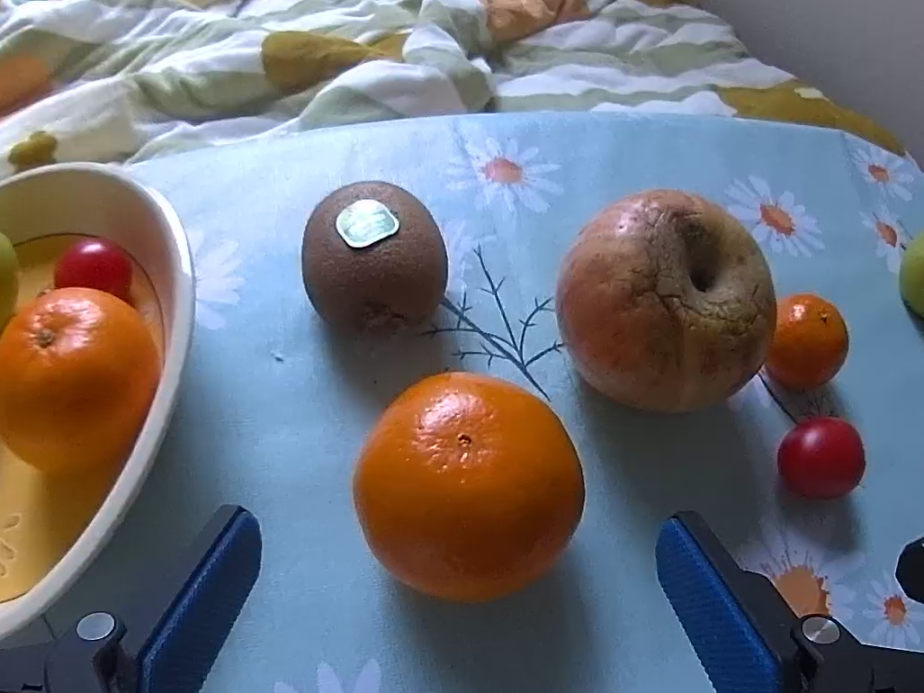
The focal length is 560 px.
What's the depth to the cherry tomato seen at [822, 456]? Relative to the camera, the cherry tomato seen at [822, 456] sits at a depth of 15.7 cm.
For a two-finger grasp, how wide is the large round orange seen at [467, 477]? For the large round orange seen at [467, 477], the width is 5.5 cm.
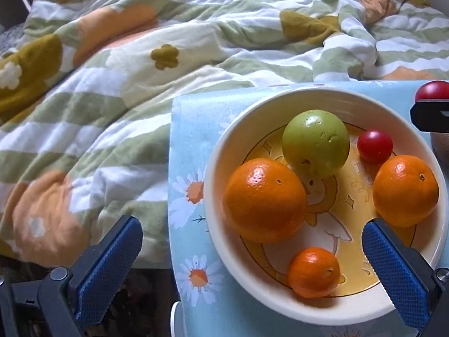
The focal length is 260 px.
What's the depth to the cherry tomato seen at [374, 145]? Relative to the camera, the cherry tomato seen at [374, 145] sits at a depth of 20.9 cm.
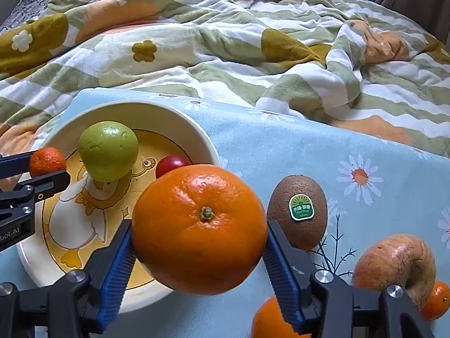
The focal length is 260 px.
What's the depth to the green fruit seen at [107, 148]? Relative to the camera, the green fruit seen at [107, 148] sits at a depth of 20.3 cm.
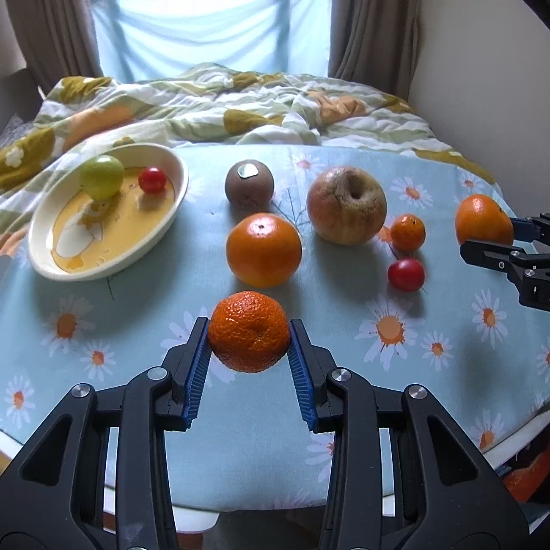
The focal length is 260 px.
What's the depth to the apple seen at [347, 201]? Relative to the camera, the apple seen at [347, 201] sits at a depth of 19.2 cm.
